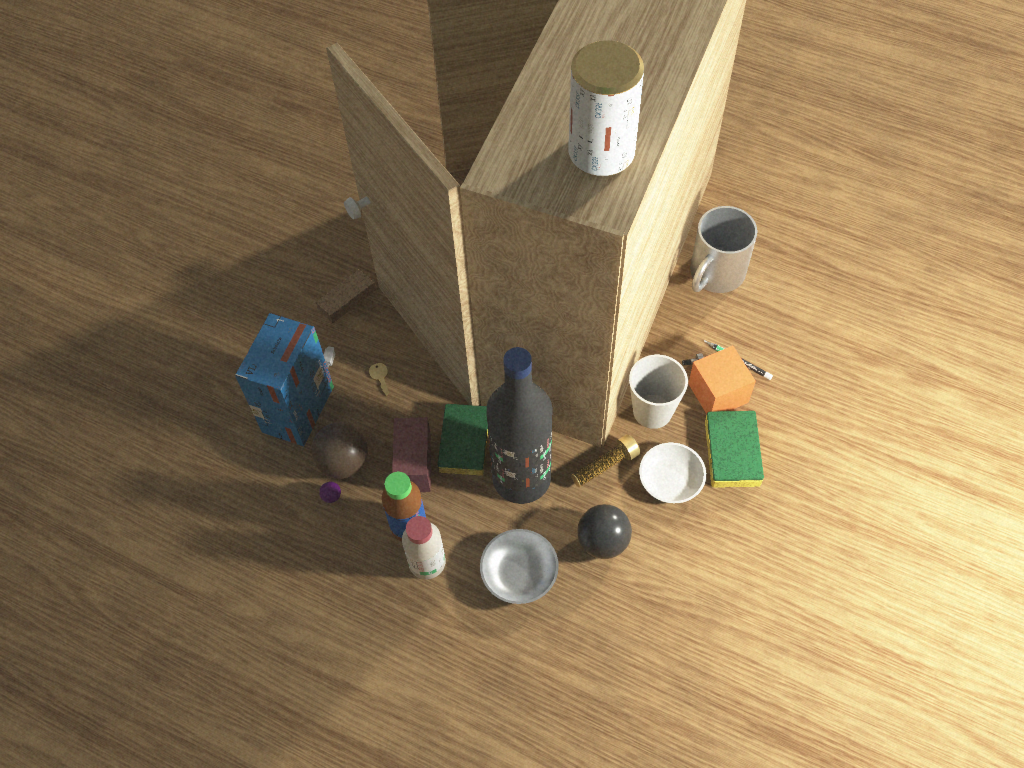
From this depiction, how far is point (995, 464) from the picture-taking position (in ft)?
4.837

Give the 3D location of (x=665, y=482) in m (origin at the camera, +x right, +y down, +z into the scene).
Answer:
(0.196, 0.126, 1.468)

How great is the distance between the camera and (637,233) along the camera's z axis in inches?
45.59

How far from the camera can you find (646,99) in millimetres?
1178

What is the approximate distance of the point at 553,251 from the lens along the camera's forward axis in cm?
116.0

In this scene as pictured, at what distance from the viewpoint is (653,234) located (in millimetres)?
1284

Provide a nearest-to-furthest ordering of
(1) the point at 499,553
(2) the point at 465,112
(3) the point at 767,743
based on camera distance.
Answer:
(3) the point at 767,743
(1) the point at 499,553
(2) the point at 465,112

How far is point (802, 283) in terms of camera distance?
161.5cm

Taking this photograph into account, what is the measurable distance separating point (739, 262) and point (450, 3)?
1.668ft

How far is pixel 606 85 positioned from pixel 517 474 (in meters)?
0.525

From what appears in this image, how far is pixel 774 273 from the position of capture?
1624 mm

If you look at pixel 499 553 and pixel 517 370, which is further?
pixel 499 553

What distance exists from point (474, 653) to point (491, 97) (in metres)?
0.759

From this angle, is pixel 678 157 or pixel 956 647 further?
pixel 956 647

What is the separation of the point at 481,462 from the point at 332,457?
0.188 meters

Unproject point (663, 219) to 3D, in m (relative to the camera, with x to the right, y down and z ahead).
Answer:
(0.175, -0.190, 1.328)

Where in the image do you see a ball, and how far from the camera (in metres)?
[604,531], 1.373 metres

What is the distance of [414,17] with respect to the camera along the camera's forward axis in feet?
6.182
